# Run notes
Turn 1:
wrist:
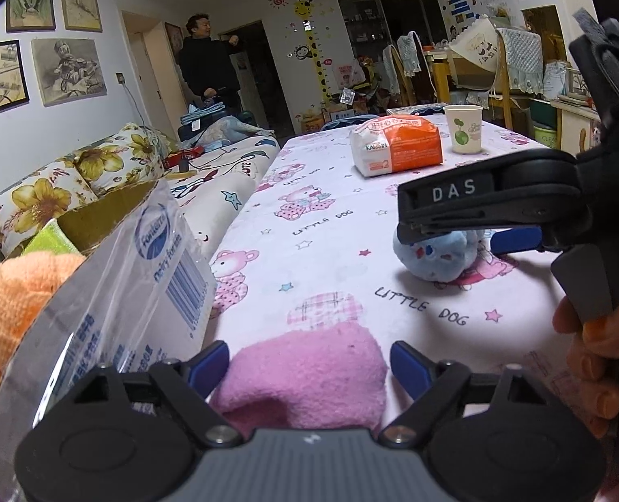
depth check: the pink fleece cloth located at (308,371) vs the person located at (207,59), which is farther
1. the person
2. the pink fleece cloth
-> 1
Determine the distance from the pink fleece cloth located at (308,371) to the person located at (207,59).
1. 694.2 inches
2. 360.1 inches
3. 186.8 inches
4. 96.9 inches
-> 4
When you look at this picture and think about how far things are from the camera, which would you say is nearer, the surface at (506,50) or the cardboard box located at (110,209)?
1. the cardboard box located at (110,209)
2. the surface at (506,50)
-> 1
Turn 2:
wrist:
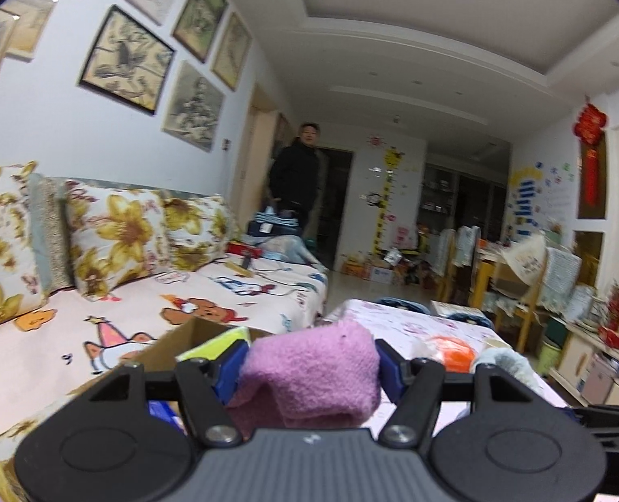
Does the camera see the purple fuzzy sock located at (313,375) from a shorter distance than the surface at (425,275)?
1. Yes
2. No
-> 1
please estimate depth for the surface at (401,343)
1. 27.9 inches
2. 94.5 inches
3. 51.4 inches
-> 1
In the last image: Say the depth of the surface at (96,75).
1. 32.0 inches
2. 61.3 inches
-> 1
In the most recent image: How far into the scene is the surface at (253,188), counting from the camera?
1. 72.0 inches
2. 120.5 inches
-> 2
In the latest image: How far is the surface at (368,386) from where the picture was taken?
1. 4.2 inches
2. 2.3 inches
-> 1
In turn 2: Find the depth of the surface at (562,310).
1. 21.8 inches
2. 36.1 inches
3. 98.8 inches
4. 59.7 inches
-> 4
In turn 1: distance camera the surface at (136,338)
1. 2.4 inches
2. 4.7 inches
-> 2
